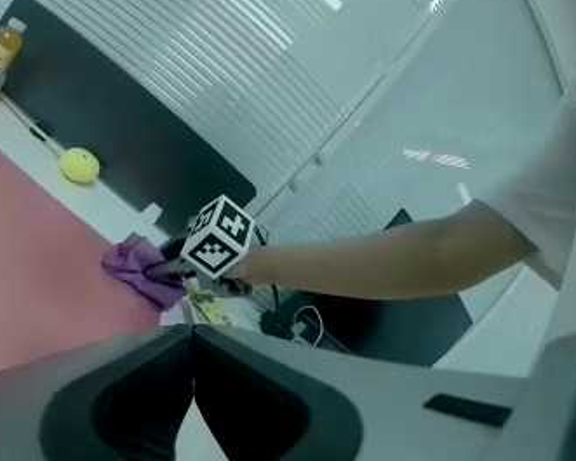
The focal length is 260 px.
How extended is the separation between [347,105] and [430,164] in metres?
0.346

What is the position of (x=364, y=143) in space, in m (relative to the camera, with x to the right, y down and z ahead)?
(0.214, -0.228, 0.719)

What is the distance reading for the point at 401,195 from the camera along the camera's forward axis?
82.2 centimetres

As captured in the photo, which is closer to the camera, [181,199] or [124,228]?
[124,228]

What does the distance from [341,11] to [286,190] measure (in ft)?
1.609

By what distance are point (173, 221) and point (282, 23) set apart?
0.560m

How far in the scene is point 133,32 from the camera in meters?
0.426

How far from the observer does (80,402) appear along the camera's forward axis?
44 millimetres

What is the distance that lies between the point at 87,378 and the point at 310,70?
707mm

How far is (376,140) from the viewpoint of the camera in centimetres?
72.8

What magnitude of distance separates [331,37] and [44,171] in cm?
73.8

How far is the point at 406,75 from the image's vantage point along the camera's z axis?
690 mm

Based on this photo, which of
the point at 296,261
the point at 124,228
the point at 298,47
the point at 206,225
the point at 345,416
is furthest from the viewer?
the point at 298,47

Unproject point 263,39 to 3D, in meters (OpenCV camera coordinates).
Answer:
(-0.029, -0.448, 0.537)

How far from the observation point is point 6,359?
13.8 centimetres

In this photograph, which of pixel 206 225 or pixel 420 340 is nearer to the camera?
pixel 206 225

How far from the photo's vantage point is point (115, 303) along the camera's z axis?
321 millimetres

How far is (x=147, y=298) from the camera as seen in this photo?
0.390 m

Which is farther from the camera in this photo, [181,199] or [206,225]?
[181,199]

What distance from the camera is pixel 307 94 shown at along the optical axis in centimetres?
62.0

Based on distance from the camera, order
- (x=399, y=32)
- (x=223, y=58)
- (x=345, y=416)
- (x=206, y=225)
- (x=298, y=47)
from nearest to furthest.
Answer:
(x=345, y=416) < (x=206, y=225) < (x=223, y=58) < (x=298, y=47) < (x=399, y=32)

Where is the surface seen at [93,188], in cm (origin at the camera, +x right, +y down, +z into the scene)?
(-42.0, -8.7, 46.4)

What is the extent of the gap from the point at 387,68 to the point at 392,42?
7.8 cm
